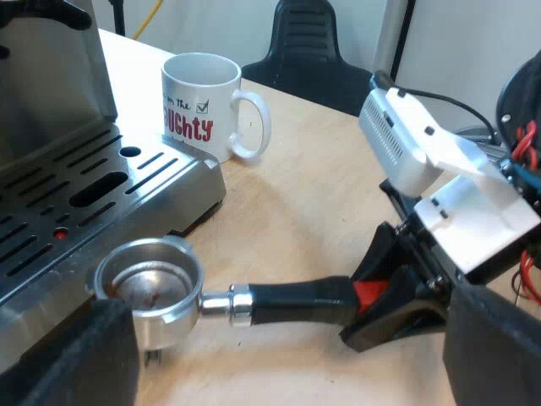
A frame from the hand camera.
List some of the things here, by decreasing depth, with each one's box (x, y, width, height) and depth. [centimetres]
- black chair: [242, 0, 129, 116], 121.0 cm
- white mug: [161, 52, 110, 110], 50.0 cm
- silver espresso machine: [0, 0, 226, 372], 41.2 cm

